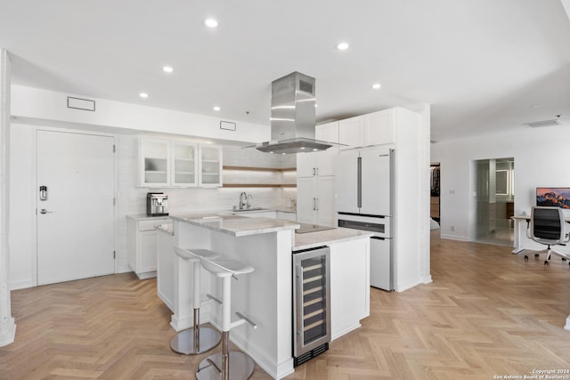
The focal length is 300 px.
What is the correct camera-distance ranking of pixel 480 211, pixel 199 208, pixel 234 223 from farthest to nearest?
pixel 480 211, pixel 199 208, pixel 234 223

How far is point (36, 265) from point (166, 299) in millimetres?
2260

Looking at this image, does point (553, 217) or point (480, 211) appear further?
point (480, 211)

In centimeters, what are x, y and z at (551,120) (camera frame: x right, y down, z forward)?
(464, -121, 520)

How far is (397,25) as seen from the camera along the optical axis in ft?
7.16

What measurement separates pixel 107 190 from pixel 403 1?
4472 mm

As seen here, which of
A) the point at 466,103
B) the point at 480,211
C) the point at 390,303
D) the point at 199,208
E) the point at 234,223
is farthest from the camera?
the point at 480,211

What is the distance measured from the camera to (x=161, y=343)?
2533 mm

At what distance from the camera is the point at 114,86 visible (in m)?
3.46

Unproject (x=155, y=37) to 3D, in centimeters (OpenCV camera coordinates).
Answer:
(-102, -120, 236)

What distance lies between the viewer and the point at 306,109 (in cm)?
320

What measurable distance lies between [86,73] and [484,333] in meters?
4.58

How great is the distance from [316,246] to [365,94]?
2318 mm

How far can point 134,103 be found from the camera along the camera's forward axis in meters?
4.14

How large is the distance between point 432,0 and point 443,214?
666cm

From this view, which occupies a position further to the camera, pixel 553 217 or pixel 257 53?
pixel 553 217

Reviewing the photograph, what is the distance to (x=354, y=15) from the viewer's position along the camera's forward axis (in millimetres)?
2062

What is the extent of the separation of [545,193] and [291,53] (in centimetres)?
611

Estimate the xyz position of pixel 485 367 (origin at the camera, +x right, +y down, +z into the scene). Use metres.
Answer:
(1.47, 1.29, 2.18)

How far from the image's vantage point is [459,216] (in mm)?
7215

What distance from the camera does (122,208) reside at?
4633mm

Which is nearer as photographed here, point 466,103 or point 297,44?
point 297,44

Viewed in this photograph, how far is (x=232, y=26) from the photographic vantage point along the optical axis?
2205 mm
